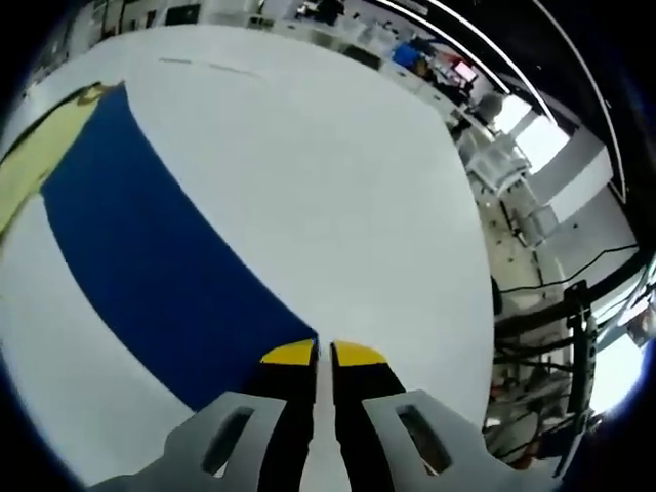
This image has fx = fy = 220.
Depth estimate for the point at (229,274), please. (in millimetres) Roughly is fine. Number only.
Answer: 124
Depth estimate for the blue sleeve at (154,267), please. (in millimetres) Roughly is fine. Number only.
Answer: 106
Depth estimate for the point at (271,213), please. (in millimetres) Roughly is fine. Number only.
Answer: 157
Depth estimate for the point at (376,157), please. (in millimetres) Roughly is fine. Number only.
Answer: 252
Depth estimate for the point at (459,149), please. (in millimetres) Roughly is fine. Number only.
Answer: 1534
